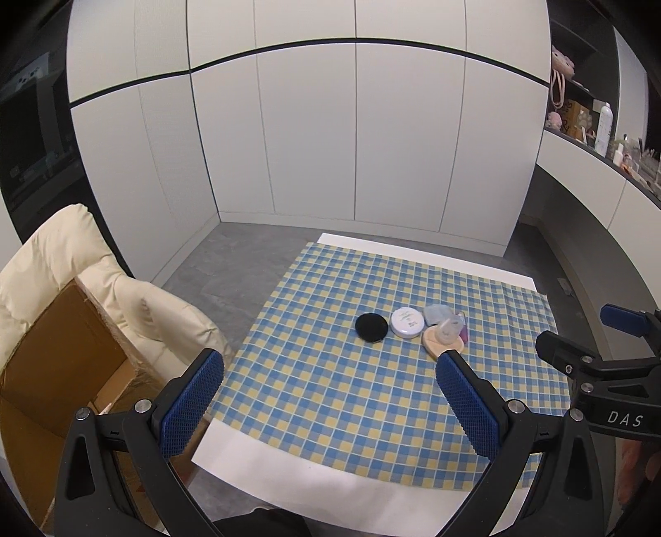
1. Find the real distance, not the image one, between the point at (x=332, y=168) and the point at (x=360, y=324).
roughly 999mm
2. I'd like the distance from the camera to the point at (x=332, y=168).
roughly 1179mm
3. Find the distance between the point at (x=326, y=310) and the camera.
roughly 437mm
